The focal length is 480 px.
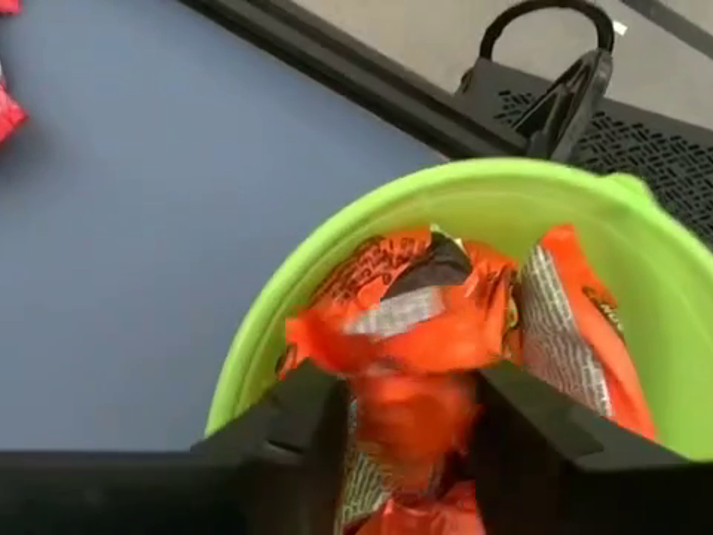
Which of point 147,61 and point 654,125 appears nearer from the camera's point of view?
point 147,61

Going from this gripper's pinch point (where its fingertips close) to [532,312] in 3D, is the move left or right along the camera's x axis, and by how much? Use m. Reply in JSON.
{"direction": "right", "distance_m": 0.029}

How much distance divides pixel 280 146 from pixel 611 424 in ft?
0.637

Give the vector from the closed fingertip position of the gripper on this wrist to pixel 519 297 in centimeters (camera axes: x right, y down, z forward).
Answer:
(2.8, -1.2, 0.6)

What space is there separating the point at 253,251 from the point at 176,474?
18.8 centimetres

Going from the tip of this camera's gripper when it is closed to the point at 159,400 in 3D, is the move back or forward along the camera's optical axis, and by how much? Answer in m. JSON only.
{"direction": "forward", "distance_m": 0.093}

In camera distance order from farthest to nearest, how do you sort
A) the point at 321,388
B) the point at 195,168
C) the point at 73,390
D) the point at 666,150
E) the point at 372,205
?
the point at 666,150, the point at 195,168, the point at 73,390, the point at 372,205, the point at 321,388

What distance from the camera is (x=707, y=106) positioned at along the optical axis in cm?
132.2

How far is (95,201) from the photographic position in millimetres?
211

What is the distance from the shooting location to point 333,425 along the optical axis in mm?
74

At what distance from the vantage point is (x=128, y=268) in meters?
0.209

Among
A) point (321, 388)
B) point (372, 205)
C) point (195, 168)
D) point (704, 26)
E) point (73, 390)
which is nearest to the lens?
point (321, 388)

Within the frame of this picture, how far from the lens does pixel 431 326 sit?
92 millimetres

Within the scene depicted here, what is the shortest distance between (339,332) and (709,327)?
10.2 centimetres

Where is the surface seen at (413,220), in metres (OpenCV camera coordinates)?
(0.014, -0.011, 0.117)

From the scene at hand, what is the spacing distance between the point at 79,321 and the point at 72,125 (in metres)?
0.088

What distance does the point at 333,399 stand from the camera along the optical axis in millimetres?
75

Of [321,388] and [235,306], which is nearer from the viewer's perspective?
[321,388]

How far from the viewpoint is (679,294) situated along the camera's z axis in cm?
12.7

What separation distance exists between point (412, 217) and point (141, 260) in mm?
143

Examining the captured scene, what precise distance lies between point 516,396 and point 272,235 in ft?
0.534

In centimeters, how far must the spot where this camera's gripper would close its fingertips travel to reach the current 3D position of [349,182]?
13.6

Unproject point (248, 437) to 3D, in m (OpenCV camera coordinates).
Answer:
(-0.014, 0.022, 0.061)

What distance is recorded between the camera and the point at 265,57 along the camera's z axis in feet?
0.768

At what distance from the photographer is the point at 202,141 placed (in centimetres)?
22.3

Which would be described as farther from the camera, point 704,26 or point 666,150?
point 704,26

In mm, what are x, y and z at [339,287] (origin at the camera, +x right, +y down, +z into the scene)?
(-4, 4, 107)
